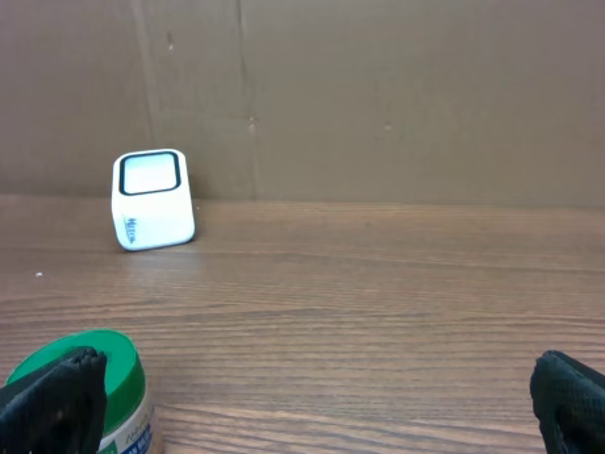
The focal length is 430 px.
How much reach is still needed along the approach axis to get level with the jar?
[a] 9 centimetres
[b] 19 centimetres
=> [a]
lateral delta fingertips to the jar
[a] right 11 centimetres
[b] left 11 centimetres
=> [b]
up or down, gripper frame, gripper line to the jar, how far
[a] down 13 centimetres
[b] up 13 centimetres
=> [a]
